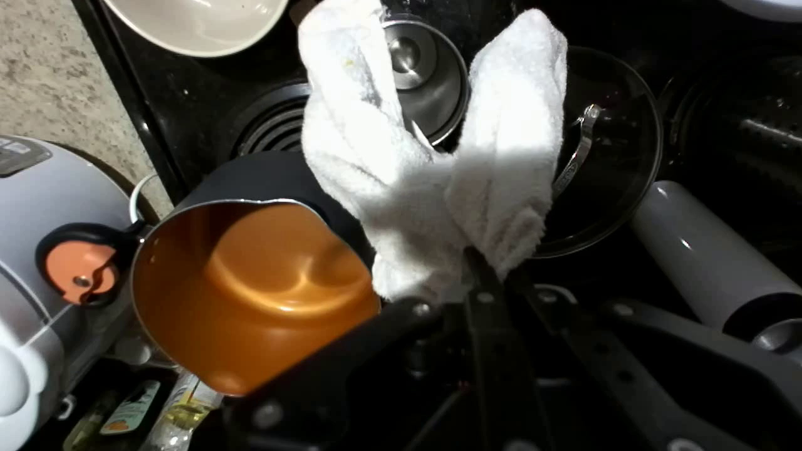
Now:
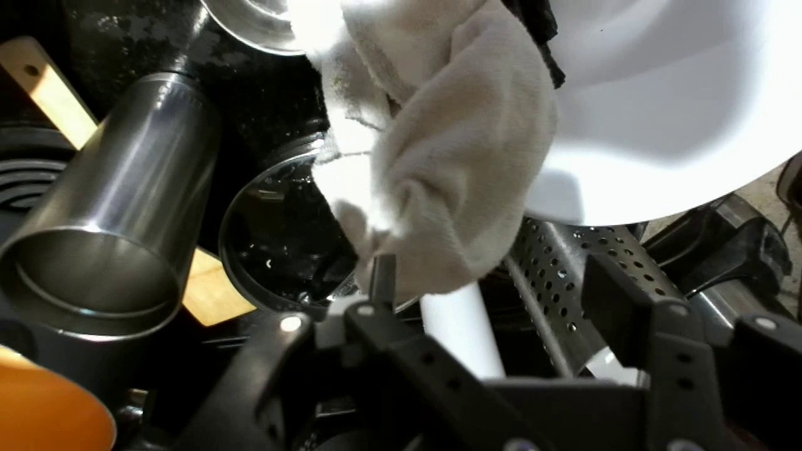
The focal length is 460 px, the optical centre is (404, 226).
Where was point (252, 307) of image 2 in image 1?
hidden
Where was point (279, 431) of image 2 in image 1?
on the gripper
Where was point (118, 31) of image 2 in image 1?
out of view
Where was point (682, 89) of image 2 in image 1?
out of view
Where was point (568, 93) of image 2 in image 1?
out of view
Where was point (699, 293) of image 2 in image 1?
out of view
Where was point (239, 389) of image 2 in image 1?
on the gripper
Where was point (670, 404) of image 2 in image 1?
on the gripper
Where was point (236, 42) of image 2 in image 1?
out of view
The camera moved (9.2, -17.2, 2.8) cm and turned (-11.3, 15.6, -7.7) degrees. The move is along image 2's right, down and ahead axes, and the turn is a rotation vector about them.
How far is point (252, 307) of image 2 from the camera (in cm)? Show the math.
Match in image 1: hidden, so can't triangulate
Estimated depth ~ 47.9 cm
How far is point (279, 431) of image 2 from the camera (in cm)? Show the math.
Match in image 1: it moves with the camera, so can't triangulate
Estimated depth ~ 9.0 cm
